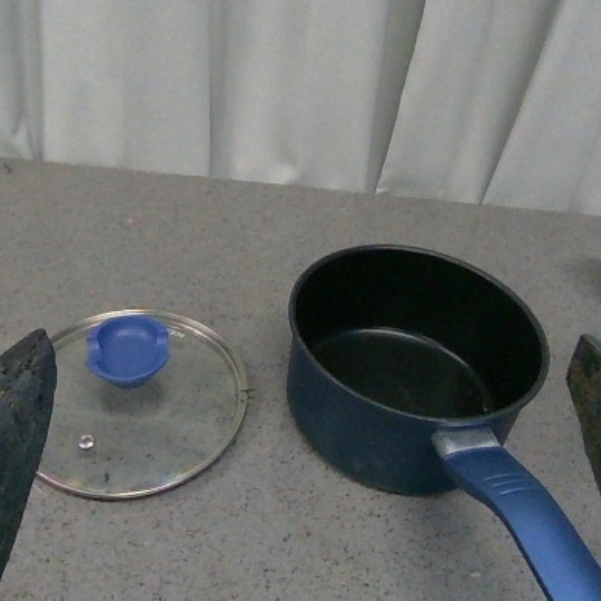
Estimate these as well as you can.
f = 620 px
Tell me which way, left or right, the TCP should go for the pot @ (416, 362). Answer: To line up with the pot @ (416, 362), the gripper must shift right.
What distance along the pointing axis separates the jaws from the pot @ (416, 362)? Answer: The axial distance from the jaws to the pot @ (416, 362) is 0.296 meters.
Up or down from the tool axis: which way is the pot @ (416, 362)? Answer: In the end effector's frame, the vertical direction toward the pot @ (416, 362) is down.
